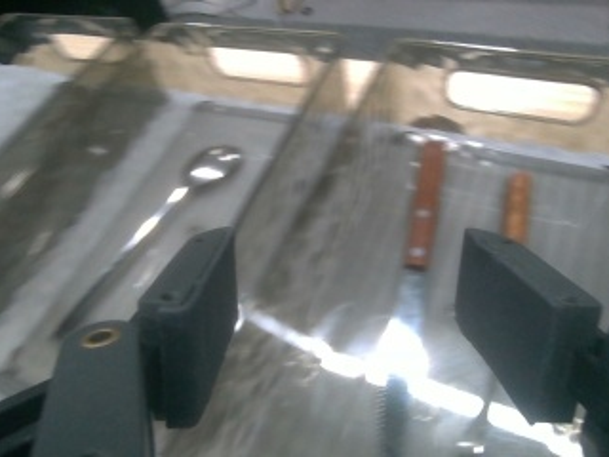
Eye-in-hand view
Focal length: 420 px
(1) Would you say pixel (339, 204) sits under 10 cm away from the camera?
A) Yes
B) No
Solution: B
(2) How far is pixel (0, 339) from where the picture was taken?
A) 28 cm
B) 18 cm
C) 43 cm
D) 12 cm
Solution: A
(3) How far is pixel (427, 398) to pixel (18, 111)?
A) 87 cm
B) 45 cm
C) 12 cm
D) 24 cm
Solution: B
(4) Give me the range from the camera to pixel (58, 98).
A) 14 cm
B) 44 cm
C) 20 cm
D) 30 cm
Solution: D
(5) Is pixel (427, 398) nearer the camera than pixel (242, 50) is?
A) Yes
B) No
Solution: A
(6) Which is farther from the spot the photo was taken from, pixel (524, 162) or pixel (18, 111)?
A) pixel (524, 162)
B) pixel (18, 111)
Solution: B
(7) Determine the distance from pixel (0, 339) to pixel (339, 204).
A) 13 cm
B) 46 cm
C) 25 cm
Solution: C
